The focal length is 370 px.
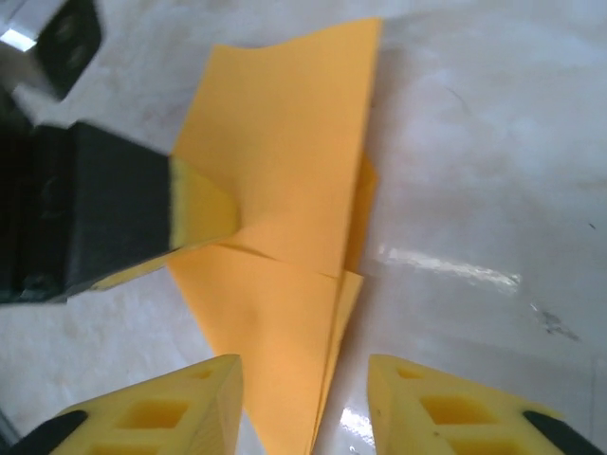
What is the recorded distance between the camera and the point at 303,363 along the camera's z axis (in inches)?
5.88

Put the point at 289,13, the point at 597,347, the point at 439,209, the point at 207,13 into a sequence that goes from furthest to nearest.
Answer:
the point at 207,13 → the point at 289,13 → the point at 439,209 → the point at 597,347

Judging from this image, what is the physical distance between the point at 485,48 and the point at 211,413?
0.491 feet

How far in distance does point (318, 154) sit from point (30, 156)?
99 mm

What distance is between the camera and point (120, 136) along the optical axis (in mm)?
127

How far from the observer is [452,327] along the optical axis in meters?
0.131

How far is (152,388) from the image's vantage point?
7.2 centimetres

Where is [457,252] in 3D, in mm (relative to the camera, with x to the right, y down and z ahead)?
(55, 8, 133)

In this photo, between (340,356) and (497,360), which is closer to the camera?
(497,360)

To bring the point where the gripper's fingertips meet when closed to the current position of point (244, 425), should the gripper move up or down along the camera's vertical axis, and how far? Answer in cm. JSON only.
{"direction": "down", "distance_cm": 5.5}

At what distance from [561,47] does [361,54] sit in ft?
0.221

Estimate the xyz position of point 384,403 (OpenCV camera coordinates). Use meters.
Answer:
(0.017, 0.035, 0.076)

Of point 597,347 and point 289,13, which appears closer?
point 597,347

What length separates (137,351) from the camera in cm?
22.2

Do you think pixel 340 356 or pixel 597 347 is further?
pixel 340 356

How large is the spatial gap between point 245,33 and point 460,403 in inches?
8.29

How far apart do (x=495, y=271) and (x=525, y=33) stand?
85mm

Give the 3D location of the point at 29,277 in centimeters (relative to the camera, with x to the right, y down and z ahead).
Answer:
(-8.7, 1.5, 11.7)

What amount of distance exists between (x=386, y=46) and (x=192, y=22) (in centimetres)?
14.5

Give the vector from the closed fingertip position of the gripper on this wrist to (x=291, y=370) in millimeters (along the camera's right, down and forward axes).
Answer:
(-6, 21, 58)

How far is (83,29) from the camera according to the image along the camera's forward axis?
5.74 inches

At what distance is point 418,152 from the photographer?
146 millimetres

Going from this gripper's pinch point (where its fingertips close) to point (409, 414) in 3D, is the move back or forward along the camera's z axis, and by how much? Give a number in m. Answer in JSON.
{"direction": "back", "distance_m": 0.031}

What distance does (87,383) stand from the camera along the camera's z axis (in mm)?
245

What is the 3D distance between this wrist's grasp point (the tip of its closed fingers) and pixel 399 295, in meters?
0.062

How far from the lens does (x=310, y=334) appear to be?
0.149 metres

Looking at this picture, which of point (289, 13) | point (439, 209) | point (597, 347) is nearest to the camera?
point (597, 347)
